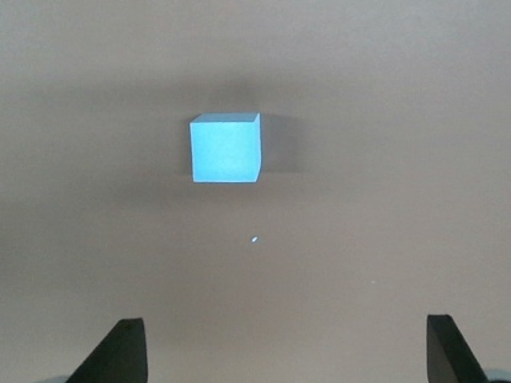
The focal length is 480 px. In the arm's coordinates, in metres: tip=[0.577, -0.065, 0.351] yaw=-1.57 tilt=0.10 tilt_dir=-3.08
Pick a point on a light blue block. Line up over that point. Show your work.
Light blue block: pixel (225, 137)
Where the gripper would land: (302, 136)
Offset right in the picture ≈ -0.071 m
Offset up in the picture ≈ 0.010 m
Picture right, in the arm's axes = (cos(yaw), sin(yaw)) = (cos(-1.57), sin(-1.57)) = (0.001, -1.000)
Picture up, in the arm's axes = (-sin(yaw), cos(yaw)) = (1.000, 0.001)
Move = offset right × picture right + offset up × picture up = -0.071 × (0.001, -1.000) + 0.010 × (1.000, 0.001) = (0.010, 0.071) m
New position = tip + move = (0.577, -0.065) + (0.010, 0.071) = (0.587, 0.006) m
Length of the move = √(0.010² + 0.071²) = 0.072 m
Already lined up (within 0.02 m)? 0.072 ≥ 0.02, so no
